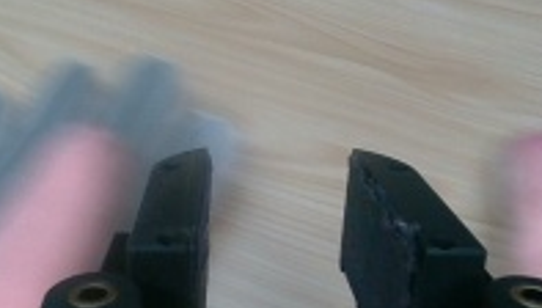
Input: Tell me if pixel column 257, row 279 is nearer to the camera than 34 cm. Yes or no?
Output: yes
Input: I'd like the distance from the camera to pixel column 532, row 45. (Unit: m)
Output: 0.294 m
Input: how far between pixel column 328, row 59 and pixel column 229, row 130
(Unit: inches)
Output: 2.4 in
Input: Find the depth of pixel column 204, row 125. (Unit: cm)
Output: 25.7 cm
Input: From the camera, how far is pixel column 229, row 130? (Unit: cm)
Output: 25.6 cm
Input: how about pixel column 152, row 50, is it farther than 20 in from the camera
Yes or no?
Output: no
